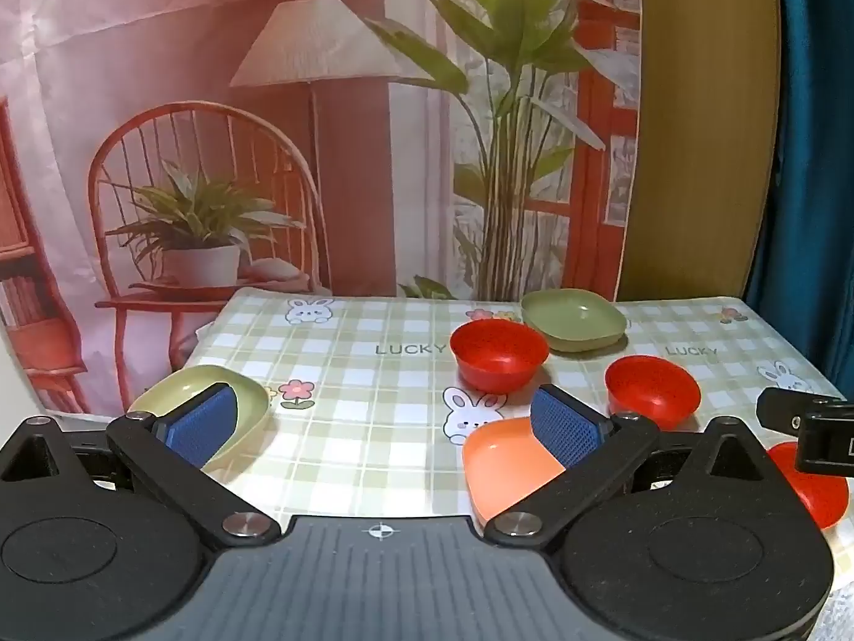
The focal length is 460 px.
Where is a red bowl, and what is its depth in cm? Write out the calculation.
Pixel: (499, 353)
Opposite edges: (455, 356), (547, 356)
Size in pixels = 547 − 455 = 92 px
Physical size ≈ 10.6 cm
Distance = focal length × physical size ÷ size in pixels = 460 × 10.6 ÷ 92 = 53.0 cm
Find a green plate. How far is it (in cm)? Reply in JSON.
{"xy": [574, 319], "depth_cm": 61.8}
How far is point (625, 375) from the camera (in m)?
0.45
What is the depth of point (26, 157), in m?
0.58
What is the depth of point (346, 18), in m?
0.53
